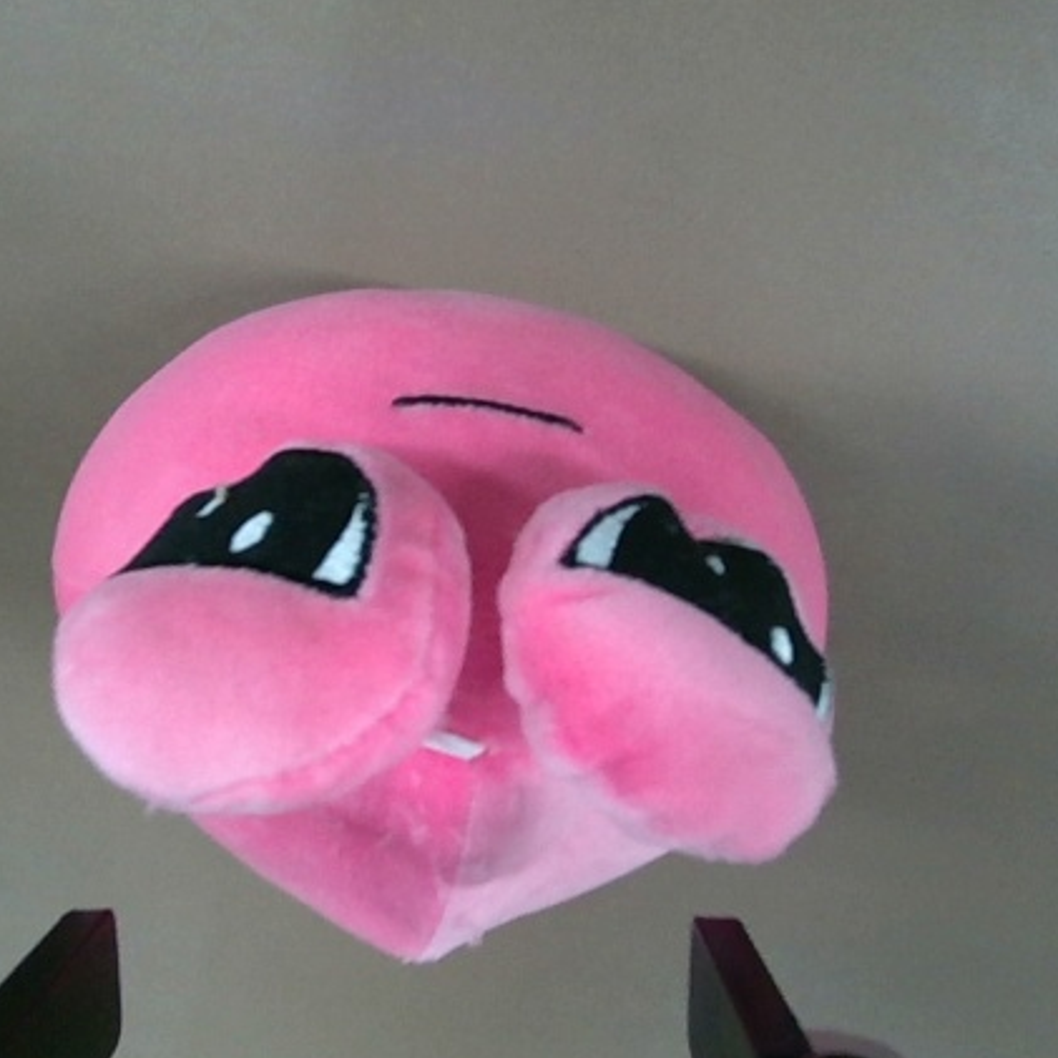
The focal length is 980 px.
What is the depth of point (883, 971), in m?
0.367
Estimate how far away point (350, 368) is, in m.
0.202
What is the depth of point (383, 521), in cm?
14.3
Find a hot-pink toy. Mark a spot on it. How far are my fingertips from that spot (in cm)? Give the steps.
Where the fingertips would meet: at (414, 941), depth ≈ 16.4 cm
Hot-pink toy: at (441, 594), depth ≈ 14.1 cm
Ahead = object depth - fingertip depth = 14.1 - 16.4 = -2.3 cm
Right of the fingertips ≈ 0.5 cm
Down from the fingertips ≈ -5.9 cm
Total distance = √(ahead² + right² + down²) = √((-2.3)² + 0.5² + (-5.9)²) = 6.4 cm
